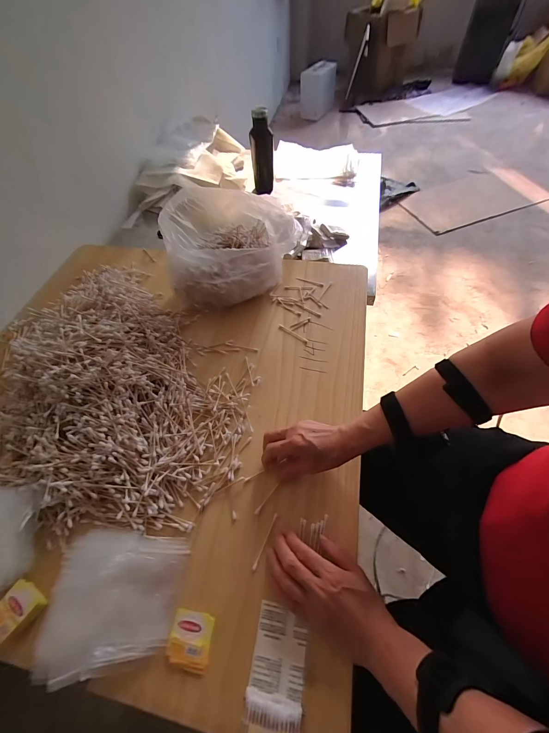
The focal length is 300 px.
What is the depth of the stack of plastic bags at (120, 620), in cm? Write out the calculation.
Edges: (97, 530), (52, 691)
Physical size ≈ 20.4 cm
Size in the image = √((97 - 52)² + (691 - 530)²) = 167 px
Depth = focal length × physical size / size in the image = 300 × 20.4 / 167 = 36.6 cm
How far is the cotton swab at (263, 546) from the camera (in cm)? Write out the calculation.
Edges: (277, 513), (252, 571)
Physical size ≈ 8.5 cm
Size in the image = √((277 - 252)² + (571 - 513)²) = 63 px
Depth = focal length × physical size / size in the image = 300 × 8.5 / 63 = 40.5 cm
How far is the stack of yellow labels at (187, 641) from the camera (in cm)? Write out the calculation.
Edges: (197, 611), (185, 671)
Physical size ≈ 7.2 cm
Size in the image = √((197 - 185)² + (671 - 611)²) = 61 px
Depth = focal length × physical size / size in the image = 300 × 7.2 / 61 = 35.4 cm
